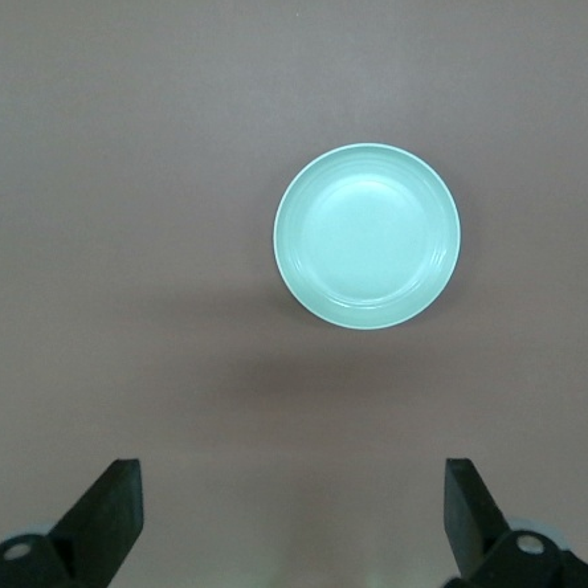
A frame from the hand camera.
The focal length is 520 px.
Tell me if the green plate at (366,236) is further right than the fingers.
Yes.
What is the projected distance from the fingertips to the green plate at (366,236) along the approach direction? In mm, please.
The green plate at (366,236) is 406 mm ahead.
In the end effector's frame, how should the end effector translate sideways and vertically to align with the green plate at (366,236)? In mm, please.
It's 52 mm to the right and 70 mm up in the gripper's frame.
